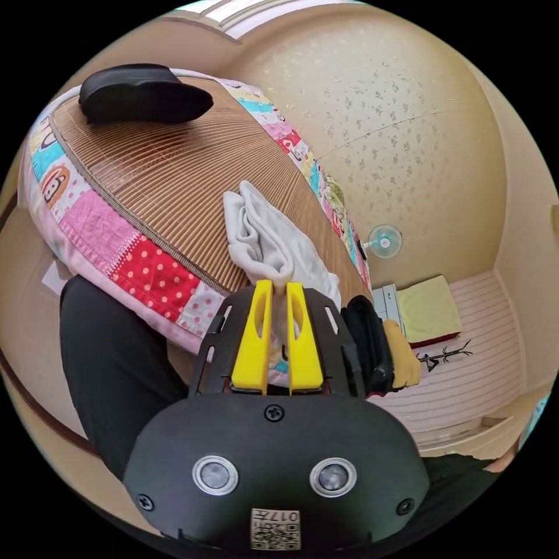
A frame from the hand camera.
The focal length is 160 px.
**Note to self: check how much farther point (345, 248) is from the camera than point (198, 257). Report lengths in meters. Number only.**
1.05

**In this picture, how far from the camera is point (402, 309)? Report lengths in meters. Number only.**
2.60

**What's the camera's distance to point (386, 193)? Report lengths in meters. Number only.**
1.62

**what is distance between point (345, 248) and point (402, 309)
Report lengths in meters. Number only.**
2.27

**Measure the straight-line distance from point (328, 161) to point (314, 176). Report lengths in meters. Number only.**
0.58

